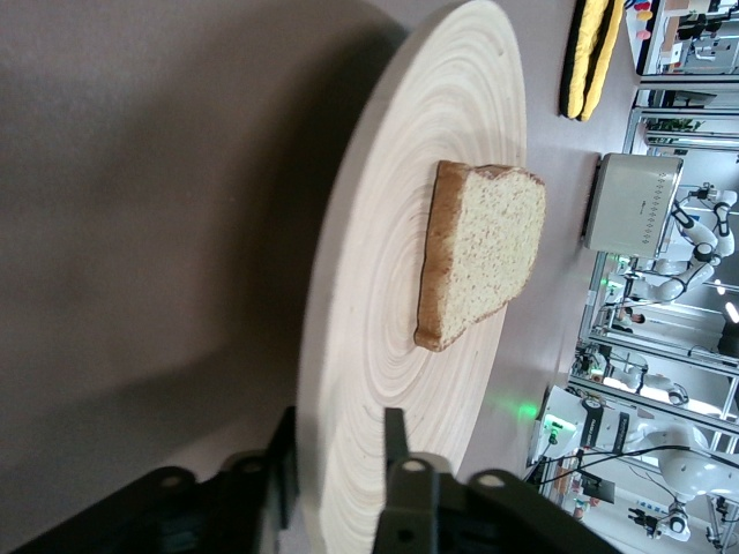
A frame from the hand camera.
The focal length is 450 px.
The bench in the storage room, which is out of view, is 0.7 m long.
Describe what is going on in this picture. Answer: A black gripper is at the edge of a round, pale wooden board that has a slice of bread on it. Beyond it are a yellow and black item, a pale box-shaped appliance and several white robot arms. The view is turned on its side.
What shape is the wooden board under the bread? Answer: Round, like a flat disc.
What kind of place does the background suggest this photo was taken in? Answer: It looks like a robotics lab or workshop, with white robot arms and metal frames in the background.
Is the plate at pixel (393,173) or is the toast at pixel (485,260) the farther one from the camera? Return JSON. Answer: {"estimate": "toast"}
Which is the more faraway one, the spot at pixel (402,268) or the spot at pixel (73,380)? Return JSON. Answer: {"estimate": "spot at pixel (402,268)"}
How far does the spot at pixel (208,320) sit from the toast at pixel (485,260) (inches)? Round it. Return JSON. Answer: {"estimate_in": 7}
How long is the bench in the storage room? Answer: The bench in the storage room is 0.7 m long.
How far is the spot at pixel (609,34) from me, looking through this camera (inches)? Round it. Return JSON. Answer: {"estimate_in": 25}
